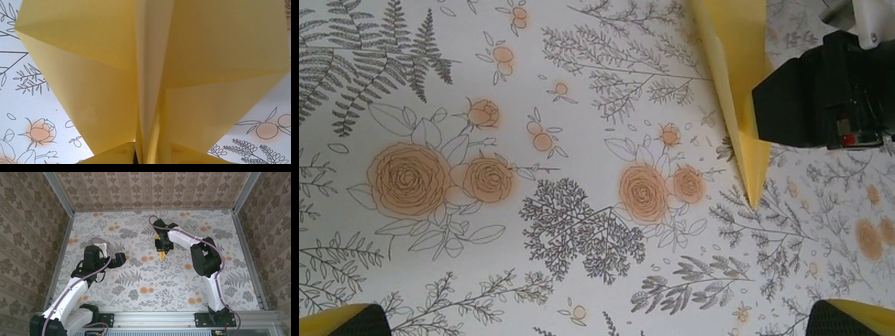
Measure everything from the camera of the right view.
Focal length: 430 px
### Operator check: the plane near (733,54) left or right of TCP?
Right.

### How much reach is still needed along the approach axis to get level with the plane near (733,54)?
~286 mm.

